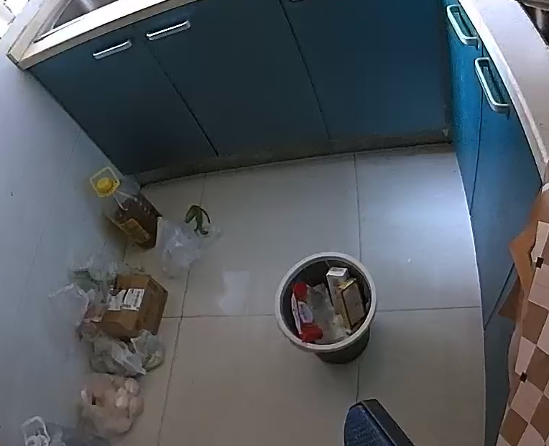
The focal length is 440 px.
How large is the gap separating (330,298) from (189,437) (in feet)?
1.90

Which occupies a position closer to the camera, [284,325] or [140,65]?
[284,325]

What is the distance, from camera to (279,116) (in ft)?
4.65

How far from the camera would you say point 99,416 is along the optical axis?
48.08 inches

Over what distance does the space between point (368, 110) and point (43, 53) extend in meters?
1.01

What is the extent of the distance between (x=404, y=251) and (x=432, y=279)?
12.7 centimetres

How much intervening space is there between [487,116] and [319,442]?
0.89 meters

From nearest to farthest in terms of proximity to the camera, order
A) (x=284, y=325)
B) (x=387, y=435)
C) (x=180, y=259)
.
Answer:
1. (x=387, y=435)
2. (x=284, y=325)
3. (x=180, y=259)

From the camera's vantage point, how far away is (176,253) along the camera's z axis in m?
1.40

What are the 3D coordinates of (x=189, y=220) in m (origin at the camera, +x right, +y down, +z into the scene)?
(-0.315, -0.009, 1.637)

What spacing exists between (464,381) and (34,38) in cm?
165.4

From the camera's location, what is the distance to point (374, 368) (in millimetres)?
1164

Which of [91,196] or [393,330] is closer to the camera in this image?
[393,330]

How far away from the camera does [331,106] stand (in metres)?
1.36

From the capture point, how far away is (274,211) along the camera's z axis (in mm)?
1553

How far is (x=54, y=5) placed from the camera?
133.4 centimetres

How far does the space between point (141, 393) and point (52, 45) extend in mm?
1137

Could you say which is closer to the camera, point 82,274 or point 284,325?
point 284,325

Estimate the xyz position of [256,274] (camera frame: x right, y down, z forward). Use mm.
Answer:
(-58, 166, 1441)

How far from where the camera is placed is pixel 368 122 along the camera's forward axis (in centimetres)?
141.2

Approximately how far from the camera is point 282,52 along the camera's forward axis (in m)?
1.19

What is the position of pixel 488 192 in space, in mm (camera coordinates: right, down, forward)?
(488, -79, 919)

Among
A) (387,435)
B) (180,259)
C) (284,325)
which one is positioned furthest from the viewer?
(180,259)
